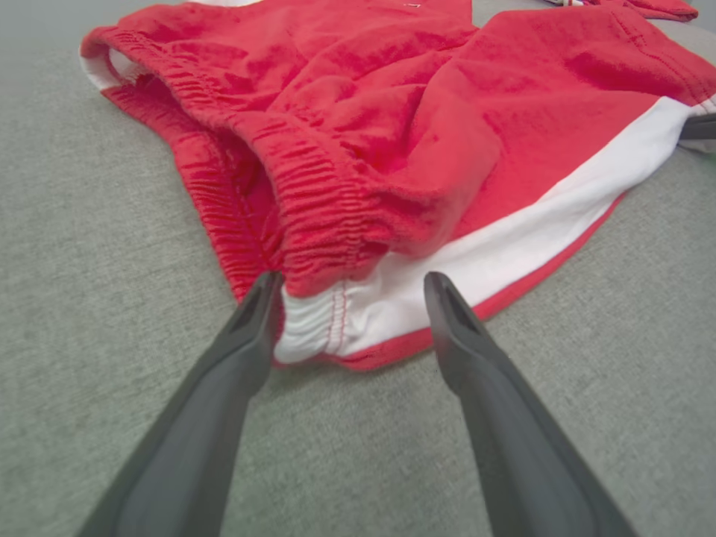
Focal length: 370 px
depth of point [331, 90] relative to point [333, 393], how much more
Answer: 1.6 inches
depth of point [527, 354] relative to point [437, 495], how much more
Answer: 1.0 inches
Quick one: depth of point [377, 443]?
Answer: 4.4 inches
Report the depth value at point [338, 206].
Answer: 4.0 inches
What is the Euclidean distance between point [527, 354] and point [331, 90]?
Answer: 5.3 inches
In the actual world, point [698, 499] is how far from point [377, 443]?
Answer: 4.1 inches
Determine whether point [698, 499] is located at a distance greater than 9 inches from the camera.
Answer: No
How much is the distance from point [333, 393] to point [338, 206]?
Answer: 2.4 inches
